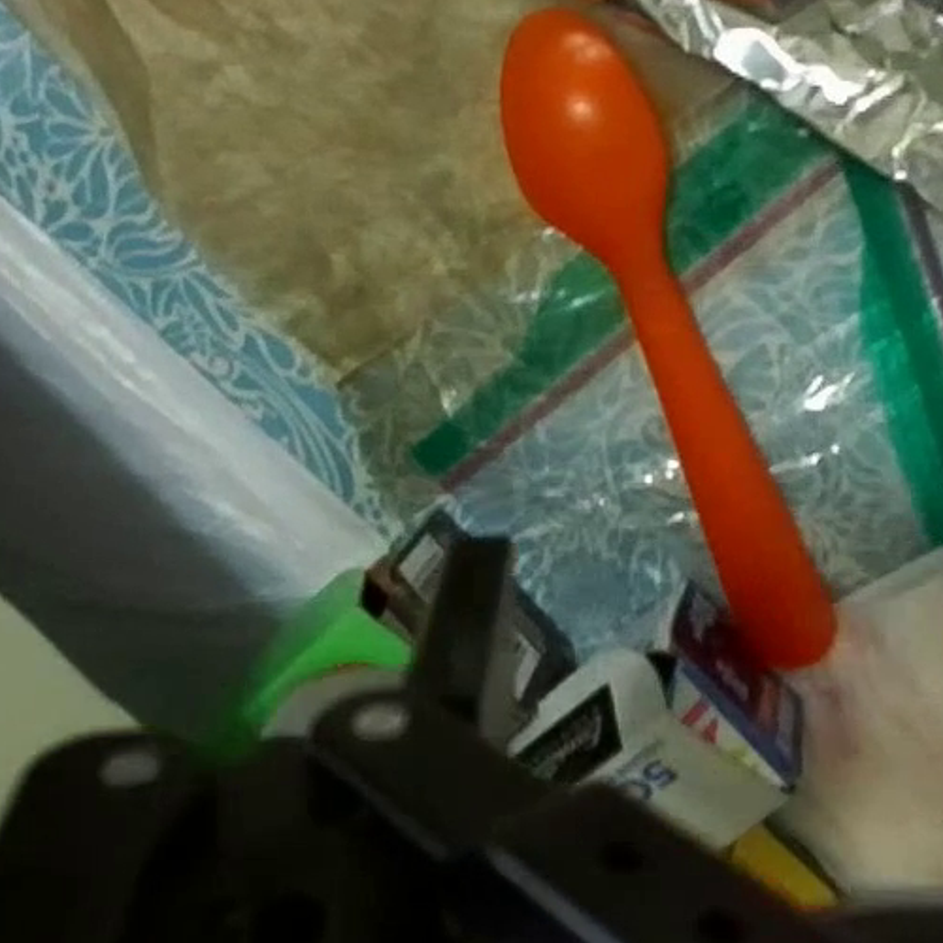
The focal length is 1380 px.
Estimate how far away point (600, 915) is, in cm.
8.6
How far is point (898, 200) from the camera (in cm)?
29.4
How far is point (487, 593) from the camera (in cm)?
14.1
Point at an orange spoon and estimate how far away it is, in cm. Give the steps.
Position in the image: (579, 119)
Edges: (538, 12), (771, 664)
Size in pixels = sqrt((771 - 538)^2 + (664 - 12)^2) = 692 px
True size: about 15.4 cm
Distance from the camera = focal length * true size / size in pixels = 1380 * 15.4 / 692 = 30.7 cm
